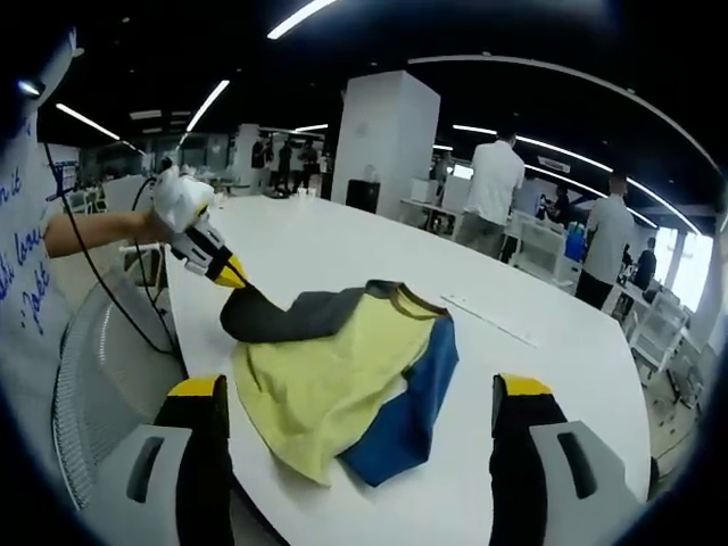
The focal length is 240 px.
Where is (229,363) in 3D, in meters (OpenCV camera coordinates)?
(-0.196, 0.135, 0.306)

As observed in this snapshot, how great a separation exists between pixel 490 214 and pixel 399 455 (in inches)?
80.89

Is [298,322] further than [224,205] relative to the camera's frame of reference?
No

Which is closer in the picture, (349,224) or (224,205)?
(349,224)

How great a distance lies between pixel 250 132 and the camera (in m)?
4.757

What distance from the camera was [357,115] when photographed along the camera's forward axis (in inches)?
111.82

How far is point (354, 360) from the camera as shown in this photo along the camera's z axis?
1.141ft

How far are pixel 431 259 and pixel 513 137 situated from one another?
5.653 ft

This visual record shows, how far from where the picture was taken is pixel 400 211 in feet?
10.562

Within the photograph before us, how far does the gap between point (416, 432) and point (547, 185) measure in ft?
19.983

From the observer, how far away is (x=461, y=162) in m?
4.721

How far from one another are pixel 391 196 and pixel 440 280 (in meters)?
2.544

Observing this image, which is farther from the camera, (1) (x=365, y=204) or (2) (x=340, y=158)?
(2) (x=340, y=158)

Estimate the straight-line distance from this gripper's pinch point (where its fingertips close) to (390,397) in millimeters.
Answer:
207

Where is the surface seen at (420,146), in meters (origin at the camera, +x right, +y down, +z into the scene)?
(0.858, -1.812, 3.009)

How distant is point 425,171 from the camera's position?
3317 millimetres

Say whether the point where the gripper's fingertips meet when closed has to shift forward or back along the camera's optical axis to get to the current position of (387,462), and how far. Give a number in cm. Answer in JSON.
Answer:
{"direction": "forward", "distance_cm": 6.9}

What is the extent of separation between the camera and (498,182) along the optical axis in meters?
1.676

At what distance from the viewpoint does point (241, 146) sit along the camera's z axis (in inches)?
185.45

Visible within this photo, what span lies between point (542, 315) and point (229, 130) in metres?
6.523

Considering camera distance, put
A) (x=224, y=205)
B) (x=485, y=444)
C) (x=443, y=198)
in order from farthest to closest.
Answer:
1. (x=443, y=198)
2. (x=224, y=205)
3. (x=485, y=444)

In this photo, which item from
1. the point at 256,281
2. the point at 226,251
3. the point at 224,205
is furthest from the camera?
the point at 224,205

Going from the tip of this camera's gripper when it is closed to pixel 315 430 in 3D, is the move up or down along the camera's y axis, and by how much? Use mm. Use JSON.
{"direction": "down", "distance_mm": 115}

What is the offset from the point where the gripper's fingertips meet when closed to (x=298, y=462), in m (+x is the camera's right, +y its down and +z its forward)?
(-0.070, 0.126, 0.045)

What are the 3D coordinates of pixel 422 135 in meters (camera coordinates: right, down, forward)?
(0.893, -1.963, 2.950)

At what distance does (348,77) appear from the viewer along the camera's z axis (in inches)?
107.65

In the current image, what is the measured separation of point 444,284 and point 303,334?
453mm
